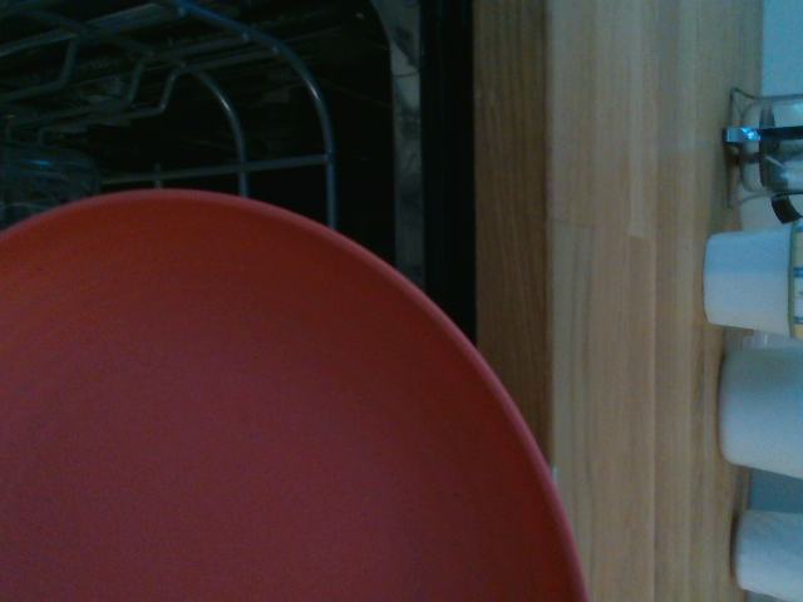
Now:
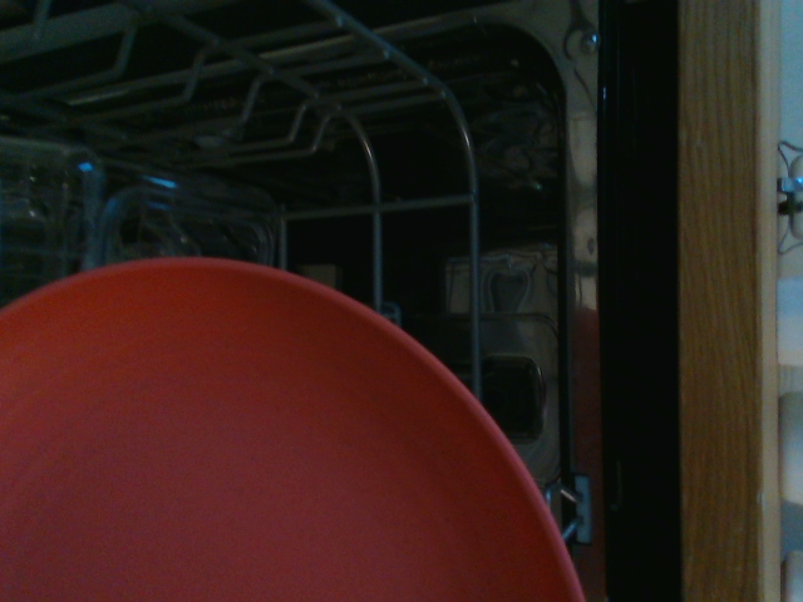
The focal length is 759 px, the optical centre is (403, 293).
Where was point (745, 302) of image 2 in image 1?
[537, 271]
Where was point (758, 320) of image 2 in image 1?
[548, 289]
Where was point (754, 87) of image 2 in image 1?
[544, 41]
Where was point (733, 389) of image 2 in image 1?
[527, 360]
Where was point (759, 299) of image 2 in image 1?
[549, 267]
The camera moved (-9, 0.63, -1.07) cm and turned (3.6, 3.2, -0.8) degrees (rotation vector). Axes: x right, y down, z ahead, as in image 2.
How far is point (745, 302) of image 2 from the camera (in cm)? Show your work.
In image 1: (537, 271)
Lens distortion: small
With the camera's turn undone = (537, 271) rotated by (-3.6, -3.2, 0.8) degrees = (494, 320)
Shift in x = 494 - 745 = -251 px
Pixels from centre = 494 - 403 = 91 px
Depth = (focal length * move right - pixels from centre * move ahead) / shift = (759 * (-9) - 91 * (-1.07)) / (-251) = (-6831 - (-97.37)) / (-251) = -6733.63 / (-251) = 26.8 cm
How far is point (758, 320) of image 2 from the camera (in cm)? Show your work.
In image 1: (548, 289)
Lens distortion: small
With the camera's turn undone = (548, 289) rotated by (-3.6, -3.2, 0.8) degrees = (504, 338)
Shift in x = 504 - 758 = -254 px
Pixels from centre = 504 - 403 = 101 px
Depth = (focal length * move right - pixels from centre * move ahead) / shift = (759 * (-9) - 101 * (-1.07)) / (-254) = (-6831 - (-108.07)) / (-254) = -6722.93 / (-254) = 26.5 cm
